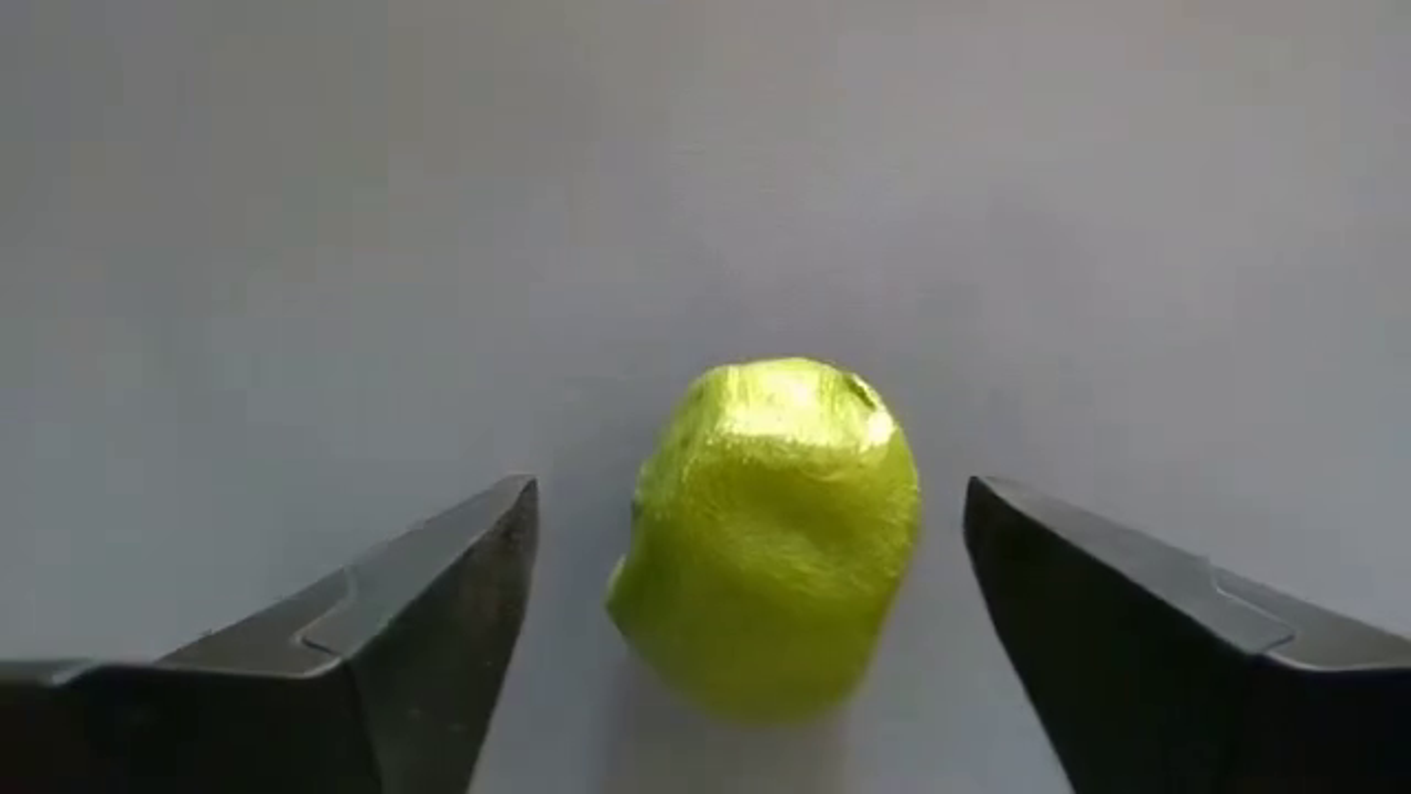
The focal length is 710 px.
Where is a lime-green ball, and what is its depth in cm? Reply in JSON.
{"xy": [768, 541], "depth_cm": 9.7}
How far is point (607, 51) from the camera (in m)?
0.156
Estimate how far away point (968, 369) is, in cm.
14.8
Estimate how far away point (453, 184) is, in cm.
14.7
